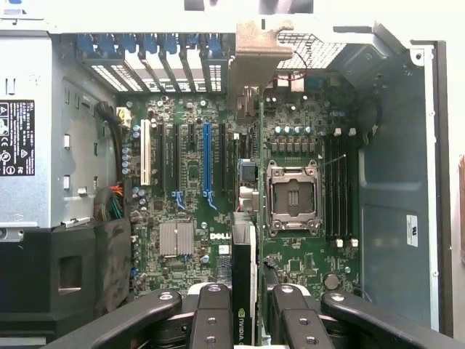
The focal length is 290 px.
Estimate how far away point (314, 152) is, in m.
0.391
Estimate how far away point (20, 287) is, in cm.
23.3
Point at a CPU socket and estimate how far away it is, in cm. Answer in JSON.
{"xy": [293, 187], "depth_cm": 38.6}
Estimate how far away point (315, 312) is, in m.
0.088
